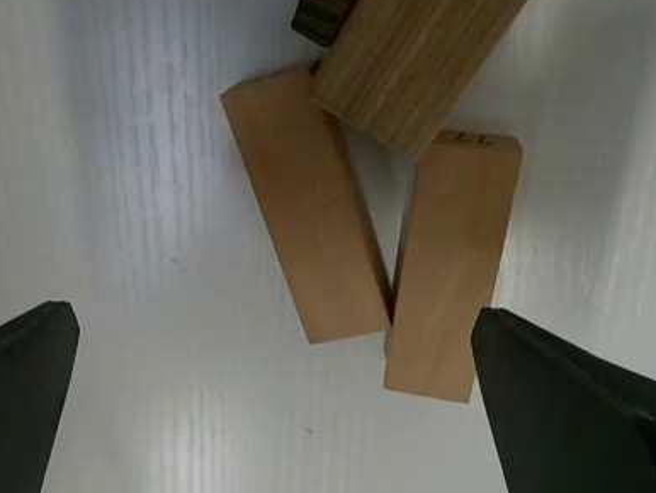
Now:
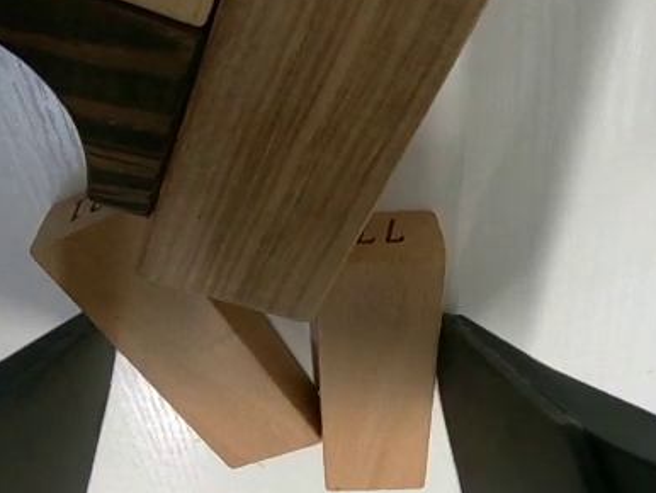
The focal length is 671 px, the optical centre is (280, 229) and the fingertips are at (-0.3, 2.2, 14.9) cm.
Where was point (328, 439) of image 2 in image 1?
[397, 326]
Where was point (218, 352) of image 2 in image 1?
[331, 212]
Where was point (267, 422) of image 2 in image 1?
[352, 296]
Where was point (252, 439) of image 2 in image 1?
[335, 312]
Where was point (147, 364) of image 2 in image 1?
[272, 213]
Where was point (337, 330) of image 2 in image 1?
[426, 205]
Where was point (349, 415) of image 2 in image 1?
[419, 301]
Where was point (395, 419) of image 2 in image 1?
[458, 313]
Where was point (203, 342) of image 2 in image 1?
[322, 199]
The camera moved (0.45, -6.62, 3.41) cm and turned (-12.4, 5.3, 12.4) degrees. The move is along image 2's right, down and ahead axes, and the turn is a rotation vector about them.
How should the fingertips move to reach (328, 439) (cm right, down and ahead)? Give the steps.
Match in image 1: (397, 326)
Lens distortion: small
Without the rotation = (397, 326) rotated by (12.4, -5.3, -12.4) degrees = (336, 160)
Parallax in y = 160 - 439 = -279 px
Pixels from centre = 160 - 229 = -69 px
Depth = (focal length · move down - pixels from centre · move ahead) / parallax = (671 · (-6.62) - (-69) · 3.41) / (-279) = (-4442.02 - (-235.29)) / (-279) = -4206.73 / (-279) = 15.1 cm
Right of the camera = (x - centre x) · depth / focal length = (328 - 280) · 15.1 / 671 = 1.1 cm
Down from the camera = (y - centre y) · depth / focal length = (439 - 229) · 15.1 / 671 = 4.7 cm
Offset = (right, down, depth) - fingertips = (1.1, 4.7, 15.1) - (-0.3, 2.2, 14.9) = (1.4, 2.5, 0.2) cm
Is that point where the fingertips would close? no
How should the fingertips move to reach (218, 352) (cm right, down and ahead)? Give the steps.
Match in image 1: (331, 212)
Lens distortion: small
Without the rotation = (331, 212) rotated by (12.4, -5.3, -12.4) degrees = (249, 61)
Parallax in y = 61 - 352 = -291 px
Pixels from centre = 61 - 229 = -168 px
Depth = (focal length · move down - pixels from centre · move ahead) / parallax = (671 · (-6.62) - (-168) · 3.41) / (-291) = (-4442.02 - (-572.88)) / (-291) = -3869.14 / (-291) = 13.3 cm
Right of the camera = (x - centre x) · depth / focal length = (218 - 280) · 13.3 / 671 = -1.2 cm
Down from the camera = (y - centre y) · depth / focal length = (352 - 229) · 13.3 / 671 = 2.4 cm
Offset = (right, down, depth) - fingertips = (-1.2, 2.4, 13.3) - (-0.3, 2.2, 14.9) = (-0.9, 0.2, -1.6) cm
Is that point where the fingertips would close? maybe
